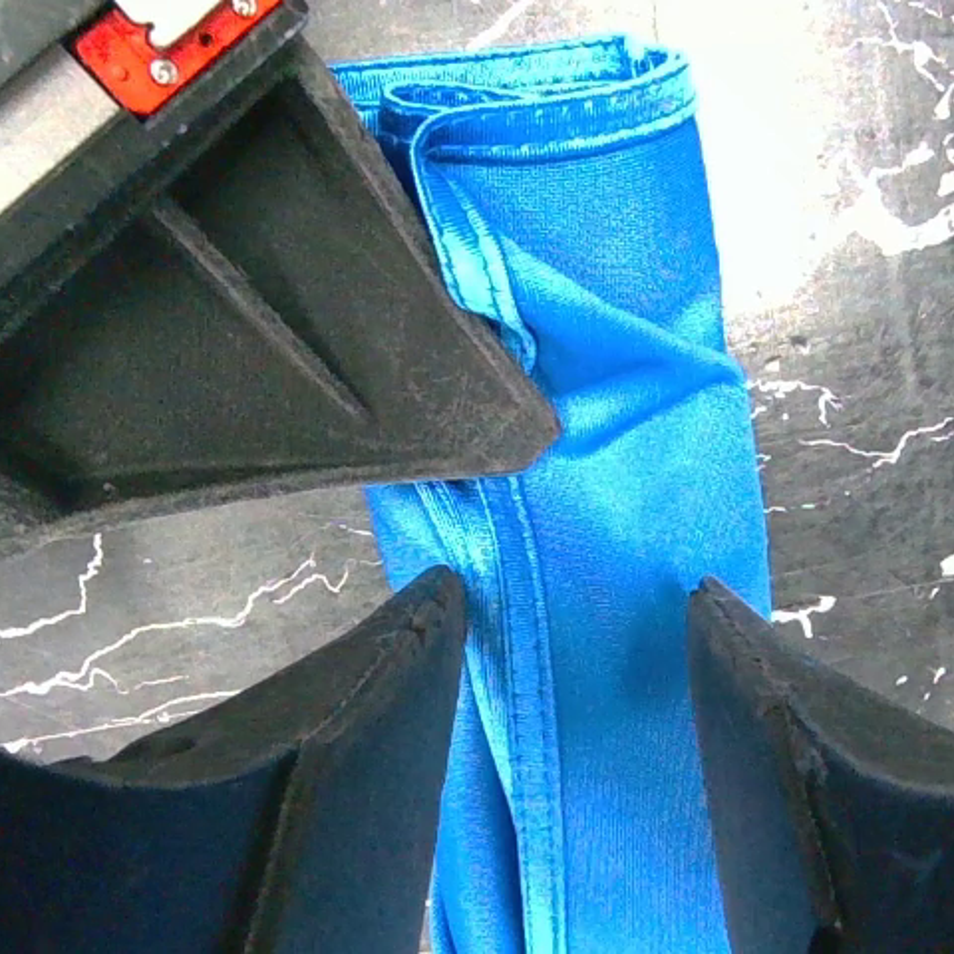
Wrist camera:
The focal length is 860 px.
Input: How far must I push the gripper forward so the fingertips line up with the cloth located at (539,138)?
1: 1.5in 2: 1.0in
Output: 1
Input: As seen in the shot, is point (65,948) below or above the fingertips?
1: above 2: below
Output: 2
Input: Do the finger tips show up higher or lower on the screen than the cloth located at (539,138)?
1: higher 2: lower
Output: 2
